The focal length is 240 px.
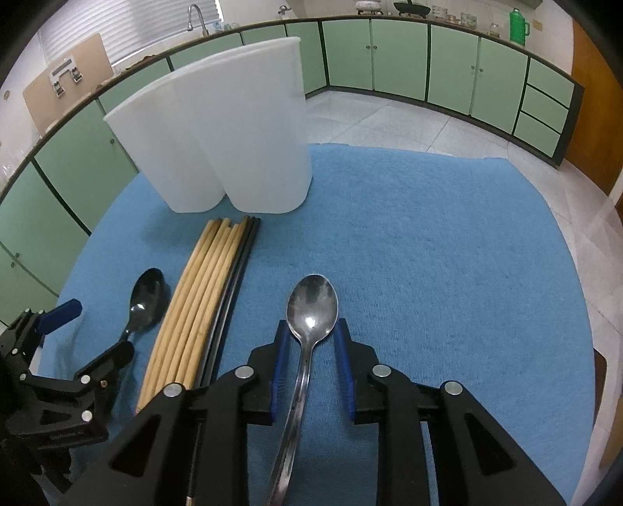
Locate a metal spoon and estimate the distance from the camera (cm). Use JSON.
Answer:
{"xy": [307, 339], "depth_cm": 12.1}

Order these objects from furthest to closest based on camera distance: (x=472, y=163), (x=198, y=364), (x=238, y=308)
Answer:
(x=472, y=163)
(x=238, y=308)
(x=198, y=364)

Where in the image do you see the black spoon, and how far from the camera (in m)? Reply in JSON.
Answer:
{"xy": [145, 299], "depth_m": 0.139}

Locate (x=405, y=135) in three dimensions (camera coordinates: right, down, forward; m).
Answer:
(0.546, -0.754, 1.173)

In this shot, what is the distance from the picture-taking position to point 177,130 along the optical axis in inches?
4.81

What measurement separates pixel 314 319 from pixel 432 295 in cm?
7.2

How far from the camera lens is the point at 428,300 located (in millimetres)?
129

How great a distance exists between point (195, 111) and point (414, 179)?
180 millimetres

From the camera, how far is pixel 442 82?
116.8 cm

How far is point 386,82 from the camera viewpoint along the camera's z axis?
146.7 centimetres

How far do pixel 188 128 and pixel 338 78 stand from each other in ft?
7.426

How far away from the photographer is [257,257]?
16.2 cm

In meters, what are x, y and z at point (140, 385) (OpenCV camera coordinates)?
(-0.119, 0.084, 0.118)

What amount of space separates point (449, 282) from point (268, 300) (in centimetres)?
11.4

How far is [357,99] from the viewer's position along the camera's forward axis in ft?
5.240

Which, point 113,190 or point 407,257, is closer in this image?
point 407,257

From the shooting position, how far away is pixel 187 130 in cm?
12.3

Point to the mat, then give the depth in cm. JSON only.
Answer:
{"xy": [428, 273], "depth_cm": 13.9}

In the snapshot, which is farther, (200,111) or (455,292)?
(455,292)

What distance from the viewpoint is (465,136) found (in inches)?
45.38
